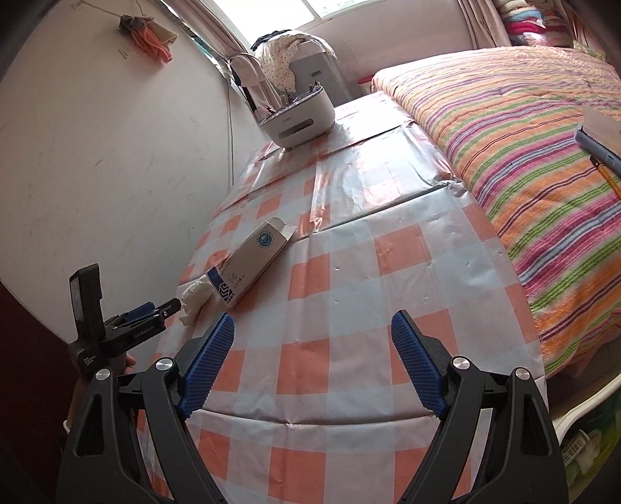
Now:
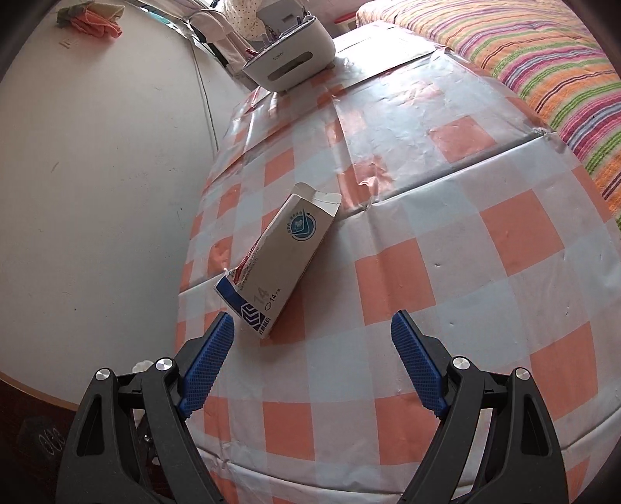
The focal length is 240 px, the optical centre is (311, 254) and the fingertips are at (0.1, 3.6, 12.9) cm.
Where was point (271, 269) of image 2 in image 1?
[242, 262]
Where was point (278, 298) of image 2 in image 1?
[243, 281]
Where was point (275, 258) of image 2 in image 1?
[246, 256]
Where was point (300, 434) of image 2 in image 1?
[234, 372]
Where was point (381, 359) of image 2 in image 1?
[291, 320]
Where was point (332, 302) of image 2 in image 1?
[274, 288]
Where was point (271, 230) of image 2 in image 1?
[246, 240]
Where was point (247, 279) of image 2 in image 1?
[227, 267]
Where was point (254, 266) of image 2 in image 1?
[232, 259]
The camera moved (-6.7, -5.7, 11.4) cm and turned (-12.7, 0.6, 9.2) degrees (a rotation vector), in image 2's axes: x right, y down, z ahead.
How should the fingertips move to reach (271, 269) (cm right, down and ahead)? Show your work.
Same point in image 1: (242, 262)
Lens distortion: small
With the camera's turn undone = (242, 262) rotated by (12.7, -0.6, -9.2) degrees = (236, 220)
Shift in y = 220 - 269 = -49 px
Pixels from centre = 220 - 254 = -34 px
Depth = (focal length * move down - pixels from centre * move ahead) / shift = (240 * (-5.7) - (-34) * 11.4) / (-49) = (-1368 - (-387.6)) / (-49) = -980.4 / (-49) = 20.0 cm
Right of the camera = (x - centre x) * depth / focal length = (271 - 311) * 20.0 / 240 = -3.3 cm
Down from the camera = (y - centre y) * depth / focal length = (269 - 254) * 20.0 / 240 = 1.2 cm
From the fingertips = (right, down, depth) - fingertips = (-3.3, 1.2, 20.0) - (0.1, 3.6, 12.9) = (-3.4, -2.4, 7.1) cm
If I closed now, would that point be between the fingertips? no
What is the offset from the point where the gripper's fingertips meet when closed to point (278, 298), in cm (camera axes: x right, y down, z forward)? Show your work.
Same point in image 1: (243, 281)
Lens distortion: small
With the camera's turn undone = (243, 281) rotated by (12.7, -0.6, -9.2) degrees = (242, 239)
Shift in y = 239 - 298 = -59 px
Pixels from centre = 239 - 254 = -15 px
Depth = (focal length * move down - pixels from centre * move ahead) / shift = (240 * (-5.7) - (-15) * 11.4) / (-59) = (-1368 - (-171)) / (-59) = -1197 / (-59) = 20.3 cm
Right of the camera = (x - centre x) * depth / focal length = (278 - 311) * 20.3 / 240 = -2.8 cm
Down from the camera = (y - centre y) * depth / focal length = (298 - 254) * 20.3 / 240 = 3.7 cm
From the fingertips = (right, down, depth) - fingertips = (-2.8, 3.7, 20.3) - (0.1, 3.6, 12.9) = (-2.9, 0.1, 7.4) cm
If I closed now, would that point be between the fingertips? no
